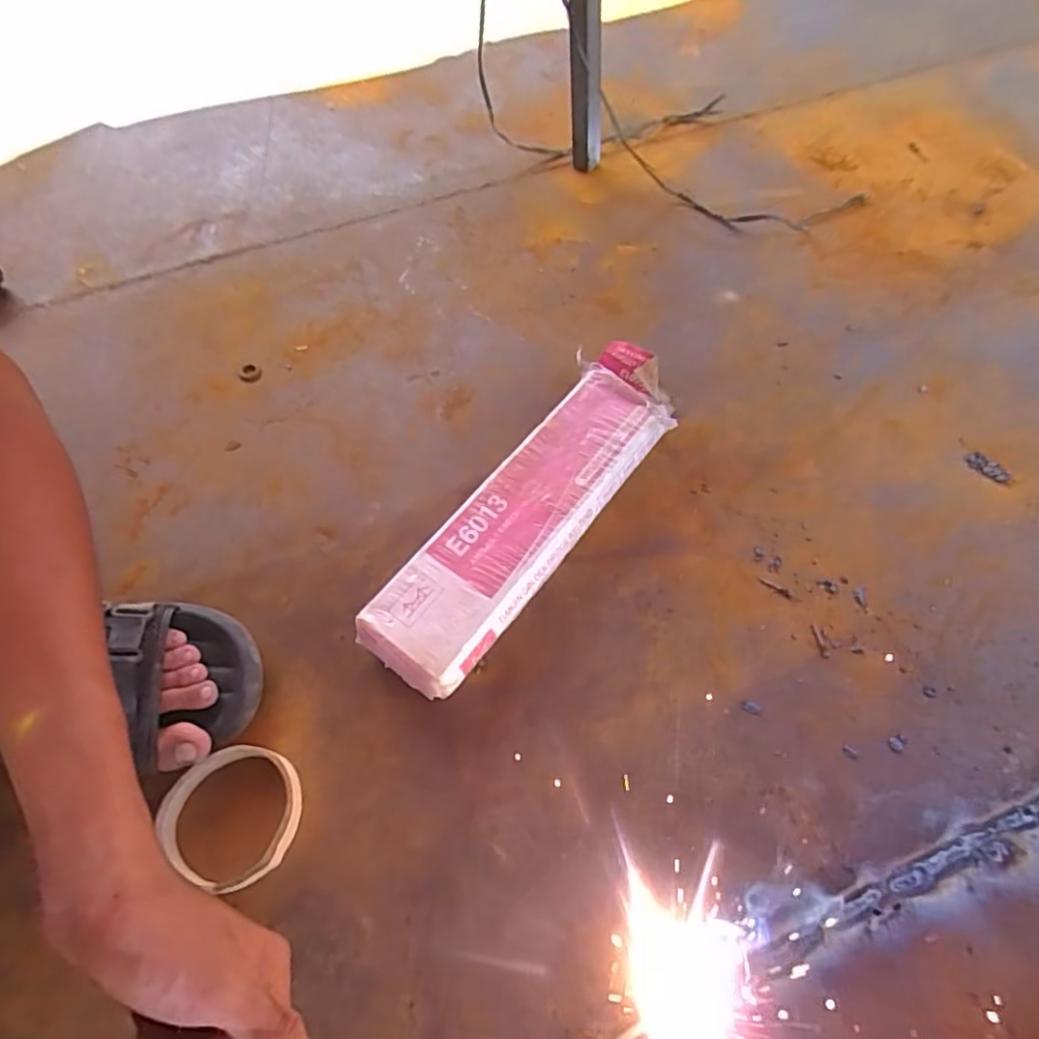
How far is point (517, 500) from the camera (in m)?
0.488
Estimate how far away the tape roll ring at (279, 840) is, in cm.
41.6
